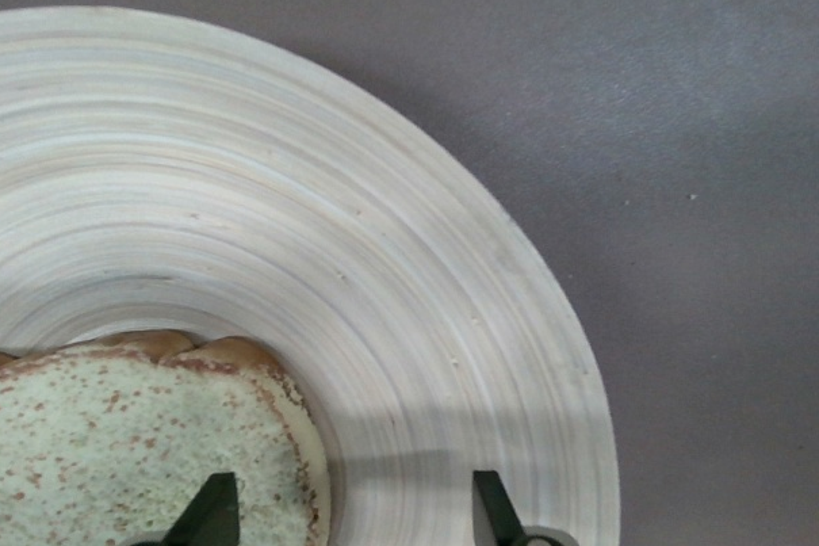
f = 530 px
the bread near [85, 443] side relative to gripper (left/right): Left
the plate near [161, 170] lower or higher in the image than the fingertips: Higher
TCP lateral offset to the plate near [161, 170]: Left 5 cm
